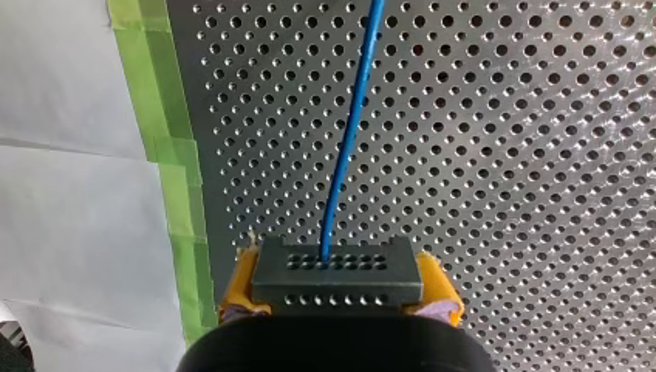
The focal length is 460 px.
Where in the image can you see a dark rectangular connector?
[338, 267]

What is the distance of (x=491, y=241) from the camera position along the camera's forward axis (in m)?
0.42

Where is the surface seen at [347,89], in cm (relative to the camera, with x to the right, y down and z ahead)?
(1.4, -8.8, 37.4)

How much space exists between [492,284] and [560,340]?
0.322 feet

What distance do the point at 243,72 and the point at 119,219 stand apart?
0.22 m

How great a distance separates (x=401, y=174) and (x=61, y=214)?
0.37 m

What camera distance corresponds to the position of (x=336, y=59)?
364 millimetres

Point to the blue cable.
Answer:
(351, 132)

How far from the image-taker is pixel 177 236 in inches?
18.92

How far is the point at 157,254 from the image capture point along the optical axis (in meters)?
0.50

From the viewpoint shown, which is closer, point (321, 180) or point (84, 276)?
point (321, 180)

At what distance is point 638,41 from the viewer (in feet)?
1.06

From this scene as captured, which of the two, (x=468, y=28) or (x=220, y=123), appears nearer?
(x=468, y=28)

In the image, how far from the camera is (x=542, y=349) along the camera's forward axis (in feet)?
1.56

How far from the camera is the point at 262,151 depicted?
41.7 cm

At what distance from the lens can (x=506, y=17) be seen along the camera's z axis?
33.1 centimetres

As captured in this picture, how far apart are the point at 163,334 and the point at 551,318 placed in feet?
1.42

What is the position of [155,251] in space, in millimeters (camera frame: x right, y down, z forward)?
(-186, 56, 499)

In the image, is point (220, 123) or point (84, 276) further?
point (84, 276)
